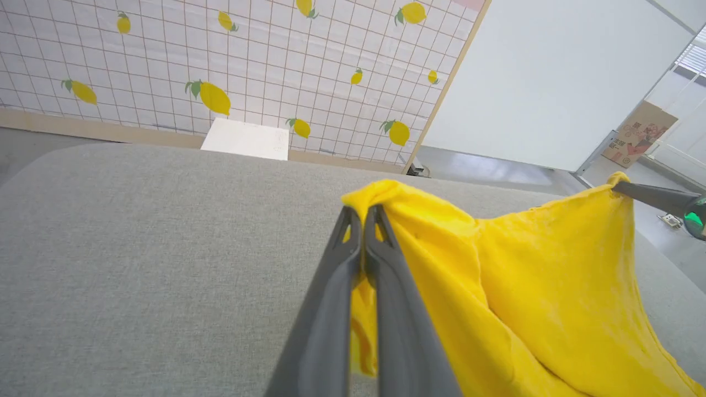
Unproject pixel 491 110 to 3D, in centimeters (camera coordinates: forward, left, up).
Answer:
(114.1, -59.5, 33.8)

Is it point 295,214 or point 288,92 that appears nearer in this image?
point 295,214

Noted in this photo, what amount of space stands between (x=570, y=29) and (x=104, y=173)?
139.7 centimetres

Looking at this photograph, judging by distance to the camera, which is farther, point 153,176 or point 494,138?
point 494,138

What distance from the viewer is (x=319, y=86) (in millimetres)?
791

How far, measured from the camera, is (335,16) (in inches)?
26.57

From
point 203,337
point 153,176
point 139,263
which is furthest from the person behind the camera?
point 153,176

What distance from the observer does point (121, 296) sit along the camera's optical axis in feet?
0.655

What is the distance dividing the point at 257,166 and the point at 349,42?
0.527 m

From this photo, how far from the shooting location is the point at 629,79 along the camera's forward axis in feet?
3.766

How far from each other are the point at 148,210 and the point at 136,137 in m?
0.725

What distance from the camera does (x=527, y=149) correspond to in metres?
1.338

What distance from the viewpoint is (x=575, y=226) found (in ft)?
0.939

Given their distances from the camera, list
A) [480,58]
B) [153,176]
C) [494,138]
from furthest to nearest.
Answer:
[494,138] → [480,58] → [153,176]

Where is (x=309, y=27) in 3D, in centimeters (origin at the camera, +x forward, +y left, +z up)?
(68.0, 10.8, 41.5)

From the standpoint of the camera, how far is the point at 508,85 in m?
1.071

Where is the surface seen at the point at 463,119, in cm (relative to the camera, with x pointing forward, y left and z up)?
(114.7, -47.8, 29.9)

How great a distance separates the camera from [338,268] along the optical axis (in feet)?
0.240

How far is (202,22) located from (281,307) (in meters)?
0.717

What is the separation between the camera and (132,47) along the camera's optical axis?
25.33 inches

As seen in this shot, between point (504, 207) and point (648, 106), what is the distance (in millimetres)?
2515

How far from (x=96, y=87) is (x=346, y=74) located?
676 millimetres

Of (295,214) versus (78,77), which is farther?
(78,77)
